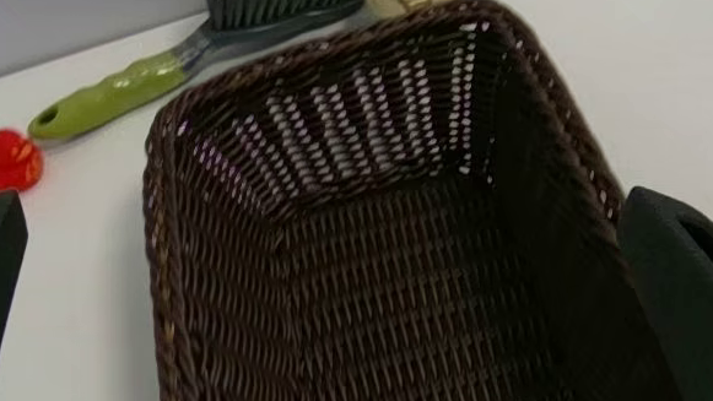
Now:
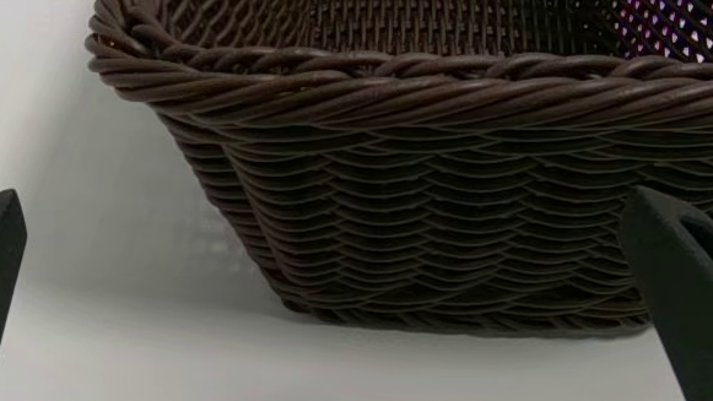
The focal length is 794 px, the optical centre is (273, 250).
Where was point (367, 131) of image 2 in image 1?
out of view
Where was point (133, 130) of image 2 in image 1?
out of view
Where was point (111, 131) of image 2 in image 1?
out of view
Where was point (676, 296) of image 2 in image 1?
on the gripper
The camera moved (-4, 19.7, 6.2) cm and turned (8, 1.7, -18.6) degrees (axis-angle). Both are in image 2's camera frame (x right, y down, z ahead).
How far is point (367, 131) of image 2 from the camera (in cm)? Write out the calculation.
In image 1: out of view, so can't triangulate
Depth ≈ 15.8 cm
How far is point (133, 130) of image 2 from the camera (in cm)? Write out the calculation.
In image 1: out of view, so can't triangulate
Depth ≈ 31.9 cm
